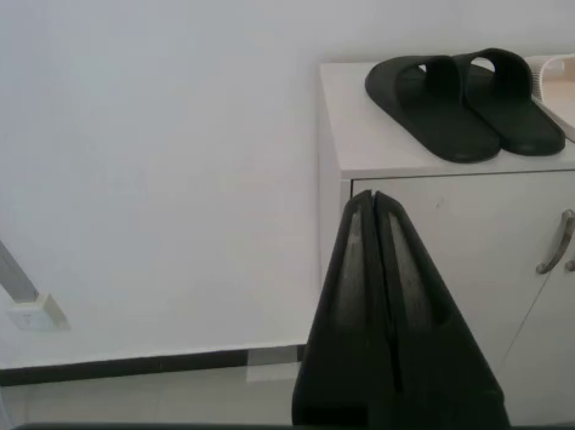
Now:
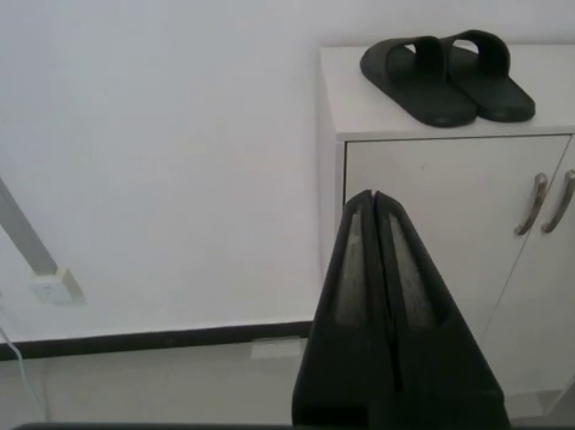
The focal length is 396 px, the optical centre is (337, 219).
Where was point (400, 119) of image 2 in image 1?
[414, 151]
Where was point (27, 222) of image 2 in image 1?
[3, 247]
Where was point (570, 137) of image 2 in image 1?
out of view
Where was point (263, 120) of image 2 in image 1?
[259, 140]
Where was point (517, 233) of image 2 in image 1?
[539, 271]
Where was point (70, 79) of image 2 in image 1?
[47, 96]
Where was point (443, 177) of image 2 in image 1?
[460, 216]
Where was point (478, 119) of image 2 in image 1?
[502, 152]
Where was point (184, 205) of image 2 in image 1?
[174, 228]
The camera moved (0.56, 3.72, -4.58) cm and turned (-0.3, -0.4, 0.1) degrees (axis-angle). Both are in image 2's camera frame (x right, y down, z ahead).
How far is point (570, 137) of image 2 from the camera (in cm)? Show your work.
Same point in image 1: out of view, so can't triangulate
Estimated depth ~ 38.7 cm
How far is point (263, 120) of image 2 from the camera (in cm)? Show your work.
Same point in image 1: (259, 140)
Lens distortion: small
With the camera's turn undone = (259, 140) rotated by (0.3, 0.4, -0.1) degrees = (262, 138)
Shift in y = 138 - 120 = 18 px
Pixels from centre = 138 - 219 = -81 px
Depth = (focal length * move down - pixels from centre * move ahead) / shift = (396 * 3.72 - (-81) * (-4.58)) / 18 = (1473.12 - 370.98) / 18 = 1102.14 / 18 = 61.2 cm
